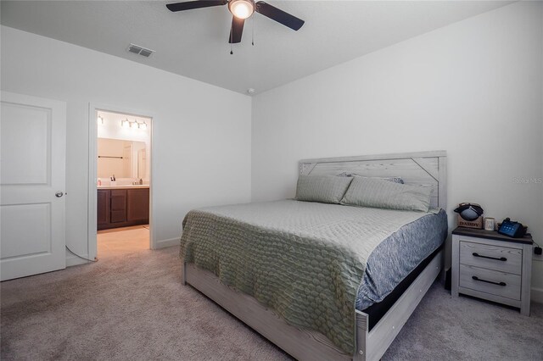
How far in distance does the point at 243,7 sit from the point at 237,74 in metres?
1.87

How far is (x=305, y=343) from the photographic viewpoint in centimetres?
127

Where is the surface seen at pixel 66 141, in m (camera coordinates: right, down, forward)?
(-2.34, -0.44, 2.81)

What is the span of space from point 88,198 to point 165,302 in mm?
1823

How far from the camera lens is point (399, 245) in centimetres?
142

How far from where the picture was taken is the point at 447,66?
8.09 feet

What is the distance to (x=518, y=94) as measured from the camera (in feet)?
6.93

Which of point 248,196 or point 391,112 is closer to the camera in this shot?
point 391,112

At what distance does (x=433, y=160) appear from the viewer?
254cm

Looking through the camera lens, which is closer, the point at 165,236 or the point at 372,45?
the point at 372,45

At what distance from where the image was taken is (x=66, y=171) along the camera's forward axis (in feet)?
9.28

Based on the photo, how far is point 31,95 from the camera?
2.63 meters

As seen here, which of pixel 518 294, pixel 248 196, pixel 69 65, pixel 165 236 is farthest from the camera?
pixel 248 196

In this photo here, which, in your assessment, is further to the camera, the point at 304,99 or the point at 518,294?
the point at 304,99

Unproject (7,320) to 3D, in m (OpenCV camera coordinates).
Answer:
(-1.87, 0.99, 1.74)

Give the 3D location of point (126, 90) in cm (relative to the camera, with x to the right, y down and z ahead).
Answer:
(-191, -119, 324)

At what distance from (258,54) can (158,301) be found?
2878mm

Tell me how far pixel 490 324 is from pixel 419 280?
0.57 metres

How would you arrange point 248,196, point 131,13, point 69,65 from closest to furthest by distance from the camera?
point 131,13 → point 69,65 → point 248,196

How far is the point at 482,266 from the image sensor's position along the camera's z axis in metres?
1.98

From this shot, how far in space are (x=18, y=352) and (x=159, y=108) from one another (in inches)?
115

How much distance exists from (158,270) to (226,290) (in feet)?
4.16

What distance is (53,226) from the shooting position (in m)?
2.68
